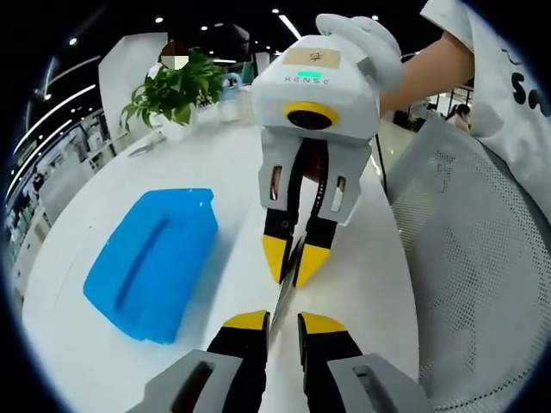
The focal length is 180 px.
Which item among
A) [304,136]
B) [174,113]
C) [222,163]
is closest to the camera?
[304,136]

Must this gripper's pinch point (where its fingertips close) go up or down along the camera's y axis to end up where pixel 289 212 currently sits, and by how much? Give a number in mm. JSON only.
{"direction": "up", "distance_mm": 67}

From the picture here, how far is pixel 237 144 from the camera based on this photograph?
0.42 metres

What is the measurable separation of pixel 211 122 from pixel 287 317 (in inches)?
32.02

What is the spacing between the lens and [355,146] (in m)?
0.11

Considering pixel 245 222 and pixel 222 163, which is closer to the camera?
pixel 245 222

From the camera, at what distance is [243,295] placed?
158mm

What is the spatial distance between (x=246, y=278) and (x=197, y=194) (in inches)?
4.33

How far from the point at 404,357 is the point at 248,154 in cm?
42.7

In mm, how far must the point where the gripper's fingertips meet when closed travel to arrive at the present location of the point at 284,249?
48

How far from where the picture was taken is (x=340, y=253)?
18.9 cm

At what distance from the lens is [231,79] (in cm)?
51.5

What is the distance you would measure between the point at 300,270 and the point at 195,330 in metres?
0.11

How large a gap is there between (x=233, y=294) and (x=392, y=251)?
18.0cm

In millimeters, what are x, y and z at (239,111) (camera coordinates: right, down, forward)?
(-152, -369, 506)

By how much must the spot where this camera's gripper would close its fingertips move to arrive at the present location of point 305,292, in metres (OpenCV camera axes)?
(0.015, 0.006, 0.044)

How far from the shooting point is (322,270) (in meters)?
0.17

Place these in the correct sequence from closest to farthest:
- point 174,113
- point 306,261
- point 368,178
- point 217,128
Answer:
1. point 306,261
2. point 368,178
3. point 174,113
4. point 217,128

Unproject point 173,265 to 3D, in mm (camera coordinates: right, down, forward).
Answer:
(-97, 37, 132)

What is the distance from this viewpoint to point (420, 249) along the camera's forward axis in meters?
0.18

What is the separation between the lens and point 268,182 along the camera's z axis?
13.6cm

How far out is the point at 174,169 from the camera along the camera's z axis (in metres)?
0.36

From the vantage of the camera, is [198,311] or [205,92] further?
[205,92]

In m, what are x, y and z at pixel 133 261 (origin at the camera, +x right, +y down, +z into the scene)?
(-0.198, 0.051, 0.170)

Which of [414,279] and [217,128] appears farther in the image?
[217,128]

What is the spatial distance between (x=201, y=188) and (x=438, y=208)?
0.30m

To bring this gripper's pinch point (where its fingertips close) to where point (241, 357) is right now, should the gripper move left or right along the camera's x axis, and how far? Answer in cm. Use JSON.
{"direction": "left", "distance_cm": 2.1}
